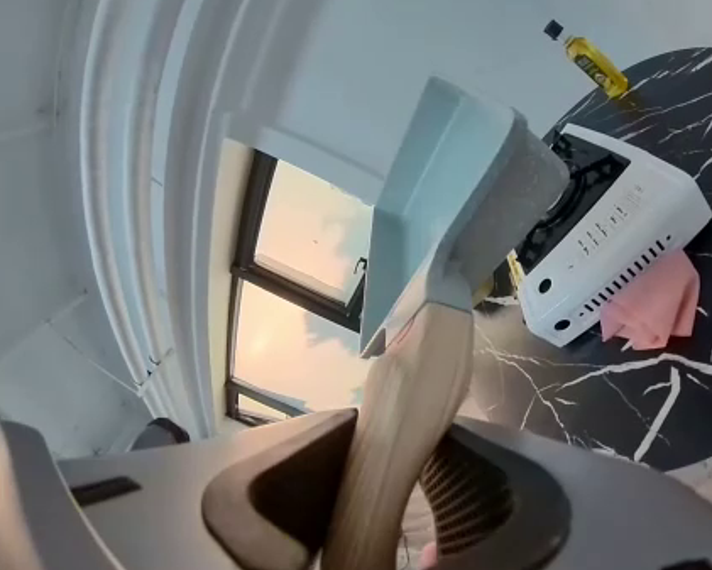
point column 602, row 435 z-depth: 18 cm.
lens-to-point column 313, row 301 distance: 184 cm.
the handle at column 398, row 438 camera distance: 7 cm.
